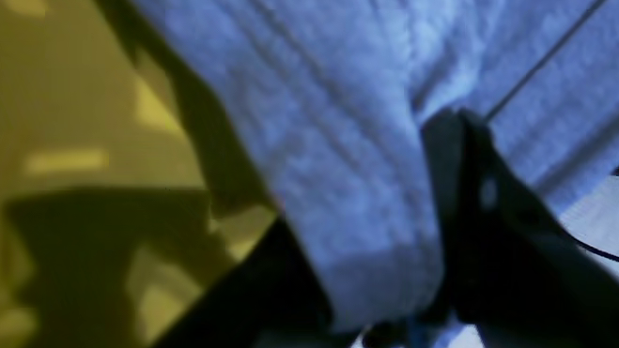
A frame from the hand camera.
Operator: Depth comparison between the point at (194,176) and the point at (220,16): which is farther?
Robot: point at (194,176)
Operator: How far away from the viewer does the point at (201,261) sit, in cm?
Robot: 13.2
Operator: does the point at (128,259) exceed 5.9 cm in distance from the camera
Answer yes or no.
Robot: Yes
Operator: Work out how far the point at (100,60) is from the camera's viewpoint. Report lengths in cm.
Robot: 11.6
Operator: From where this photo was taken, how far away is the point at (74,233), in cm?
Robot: 12.3
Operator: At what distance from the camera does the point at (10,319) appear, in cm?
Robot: 12.5
